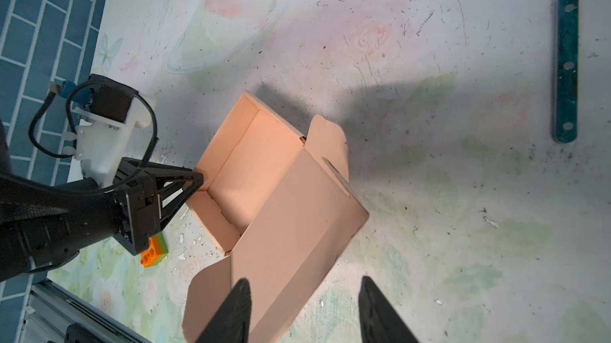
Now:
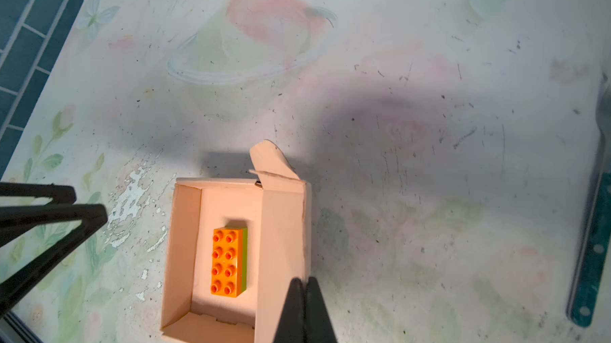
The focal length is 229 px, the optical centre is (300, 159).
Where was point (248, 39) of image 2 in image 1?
[225, 19]
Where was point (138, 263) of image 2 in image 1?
[175, 231]
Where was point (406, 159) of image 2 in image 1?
[376, 61]
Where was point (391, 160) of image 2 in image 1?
[364, 67]
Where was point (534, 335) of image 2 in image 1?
[528, 168]
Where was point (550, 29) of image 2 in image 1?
out of view
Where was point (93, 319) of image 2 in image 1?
[149, 288]
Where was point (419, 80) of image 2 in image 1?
out of view
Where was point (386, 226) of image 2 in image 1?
[370, 123]
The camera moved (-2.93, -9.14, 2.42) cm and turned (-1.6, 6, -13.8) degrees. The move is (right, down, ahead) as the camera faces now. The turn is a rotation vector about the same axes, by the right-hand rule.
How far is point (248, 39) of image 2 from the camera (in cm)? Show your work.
In image 1: (225, 19)
Lens distortion: small, but non-square pixels can throw off triangulation
Estimated depth ≈ 33.8 cm
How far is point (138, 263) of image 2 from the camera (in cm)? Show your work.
In image 1: (175, 231)
Lens distortion: small
Without the rotation = (175, 231) rotated by (1.6, -6, 13.8) degrees = (129, 192)
Shift in y = 192 − 263 = -71 px
Pixels from centre = 192 − 159 = 33 px
Depth = (focal length × move down − pixels from centre × move ahead) ÷ shift = (229 × (-9.14) − 33 × 2.42) ÷ (-71) = (-2093.06 − 79.86) ÷ (-71) = -2172.92 ÷ (-71) = 30.6 cm
